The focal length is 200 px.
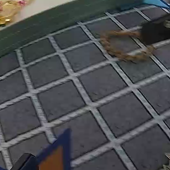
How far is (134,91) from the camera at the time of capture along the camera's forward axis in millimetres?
180

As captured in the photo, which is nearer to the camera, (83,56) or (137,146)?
(137,146)

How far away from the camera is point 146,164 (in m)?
0.137

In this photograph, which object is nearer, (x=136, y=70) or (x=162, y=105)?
(x=162, y=105)

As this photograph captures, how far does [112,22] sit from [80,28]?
43 millimetres

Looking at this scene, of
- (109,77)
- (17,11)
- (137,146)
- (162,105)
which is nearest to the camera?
(137,146)

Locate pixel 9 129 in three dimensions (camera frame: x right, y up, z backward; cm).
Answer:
(-6.8, -3.8, -16.6)

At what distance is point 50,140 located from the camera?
15.7 cm

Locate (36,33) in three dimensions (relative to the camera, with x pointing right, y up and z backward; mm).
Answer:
(-60, 63, -233)

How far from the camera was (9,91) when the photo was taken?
19.2cm

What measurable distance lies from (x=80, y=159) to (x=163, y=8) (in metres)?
0.248

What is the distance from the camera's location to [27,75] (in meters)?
0.203

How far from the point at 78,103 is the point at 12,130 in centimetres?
6.5

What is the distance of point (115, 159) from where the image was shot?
142mm

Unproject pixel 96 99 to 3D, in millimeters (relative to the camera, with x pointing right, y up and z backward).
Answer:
(10, -13, -178)

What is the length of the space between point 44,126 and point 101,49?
0.342 ft

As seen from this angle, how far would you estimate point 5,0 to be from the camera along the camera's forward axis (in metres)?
0.312

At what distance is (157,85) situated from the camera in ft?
0.597

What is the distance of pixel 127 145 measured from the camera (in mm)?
148

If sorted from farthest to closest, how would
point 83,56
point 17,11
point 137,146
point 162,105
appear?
point 17,11 > point 83,56 > point 162,105 > point 137,146

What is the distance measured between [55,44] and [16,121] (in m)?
0.102

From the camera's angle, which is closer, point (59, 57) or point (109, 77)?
point (109, 77)
